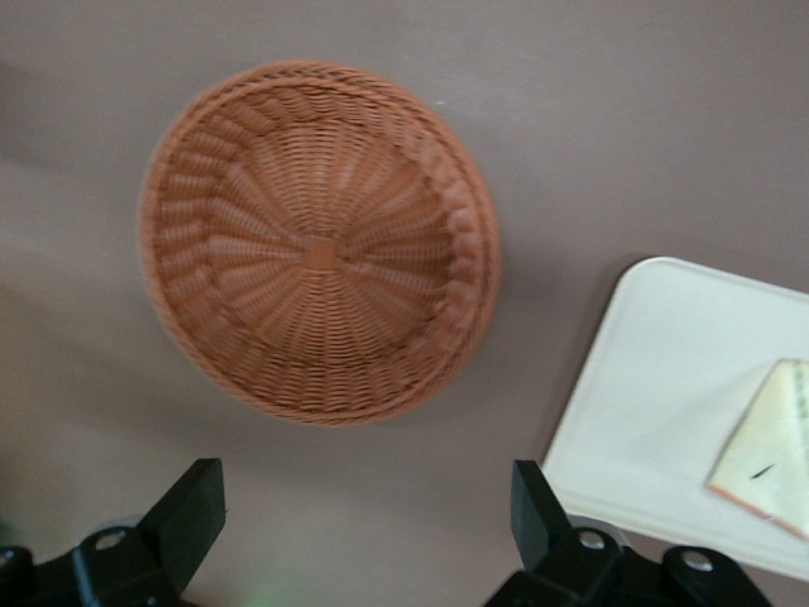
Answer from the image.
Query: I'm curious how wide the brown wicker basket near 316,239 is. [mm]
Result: 287 mm
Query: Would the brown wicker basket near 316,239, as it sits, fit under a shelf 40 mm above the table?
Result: no
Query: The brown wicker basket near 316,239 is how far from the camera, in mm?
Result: 427 mm
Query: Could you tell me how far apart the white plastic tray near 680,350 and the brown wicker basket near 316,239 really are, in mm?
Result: 335 mm
